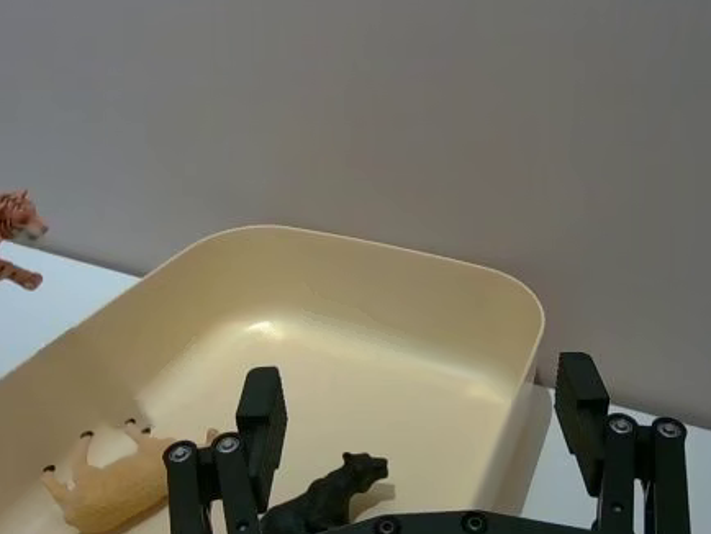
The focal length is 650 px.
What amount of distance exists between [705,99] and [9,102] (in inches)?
20.09

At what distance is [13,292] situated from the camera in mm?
567

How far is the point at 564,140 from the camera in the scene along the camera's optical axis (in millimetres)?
344

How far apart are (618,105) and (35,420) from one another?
360mm

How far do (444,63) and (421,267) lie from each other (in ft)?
0.429

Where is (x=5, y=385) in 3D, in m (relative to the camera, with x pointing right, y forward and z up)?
(-0.184, 0.357, -0.062)

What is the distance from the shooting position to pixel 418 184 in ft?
1.318

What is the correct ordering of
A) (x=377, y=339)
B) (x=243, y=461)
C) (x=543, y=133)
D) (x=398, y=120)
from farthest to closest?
(x=377, y=339) → (x=398, y=120) → (x=543, y=133) → (x=243, y=461)

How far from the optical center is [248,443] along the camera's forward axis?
157mm

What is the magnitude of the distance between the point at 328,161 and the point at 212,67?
0.098m

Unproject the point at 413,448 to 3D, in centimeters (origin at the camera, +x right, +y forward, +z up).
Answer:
(3.6, 39.3, -10.9)

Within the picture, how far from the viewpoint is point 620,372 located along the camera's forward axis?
0.403m

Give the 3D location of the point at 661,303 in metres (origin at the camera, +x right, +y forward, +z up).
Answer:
(0.180, 0.367, -0.022)

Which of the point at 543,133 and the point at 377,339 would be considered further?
the point at 377,339

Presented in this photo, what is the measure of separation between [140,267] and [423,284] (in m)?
0.276

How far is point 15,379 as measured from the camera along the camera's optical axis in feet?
1.185

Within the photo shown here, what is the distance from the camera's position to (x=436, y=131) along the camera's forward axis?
0.377 metres

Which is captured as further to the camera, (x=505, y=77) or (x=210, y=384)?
(x=210, y=384)

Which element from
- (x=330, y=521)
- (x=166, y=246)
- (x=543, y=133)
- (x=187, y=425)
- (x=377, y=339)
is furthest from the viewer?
(x=166, y=246)

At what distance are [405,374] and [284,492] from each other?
0.375 ft

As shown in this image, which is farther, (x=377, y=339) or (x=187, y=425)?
(x=377, y=339)

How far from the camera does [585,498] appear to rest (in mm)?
352

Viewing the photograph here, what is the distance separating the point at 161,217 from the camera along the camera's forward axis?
1.729ft
